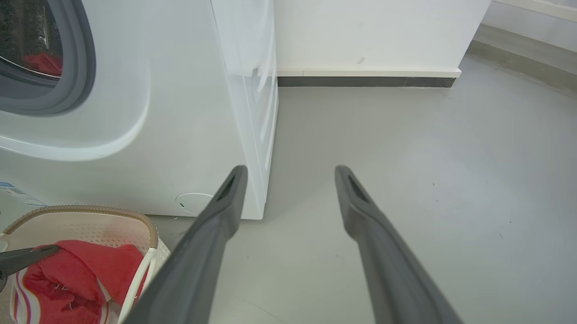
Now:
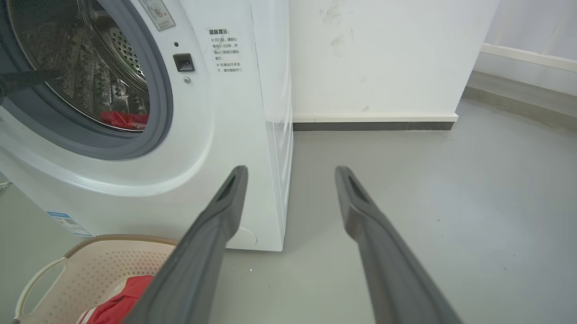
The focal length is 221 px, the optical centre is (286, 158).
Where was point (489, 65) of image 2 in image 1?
[498, 16]
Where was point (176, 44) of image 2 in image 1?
out of view
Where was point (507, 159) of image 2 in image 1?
[509, 121]
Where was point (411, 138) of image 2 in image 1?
[409, 95]
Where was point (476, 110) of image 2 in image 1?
[478, 67]
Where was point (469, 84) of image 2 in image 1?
[475, 38]
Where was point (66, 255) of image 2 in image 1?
[5, 231]
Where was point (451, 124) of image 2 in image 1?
[453, 80]
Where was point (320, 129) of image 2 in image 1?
[308, 84]
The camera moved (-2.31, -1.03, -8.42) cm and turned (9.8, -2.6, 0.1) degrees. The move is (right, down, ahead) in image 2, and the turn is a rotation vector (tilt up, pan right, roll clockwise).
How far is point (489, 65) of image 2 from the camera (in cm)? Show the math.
Match in image 1: (498, 16)
Lens distortion: too large to triangulate
Estimated depth: about 122.0 cm
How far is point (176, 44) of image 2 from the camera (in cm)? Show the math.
Match in image 1: out of view, so can't triangulate
Estimated depth: about 26.9 cm
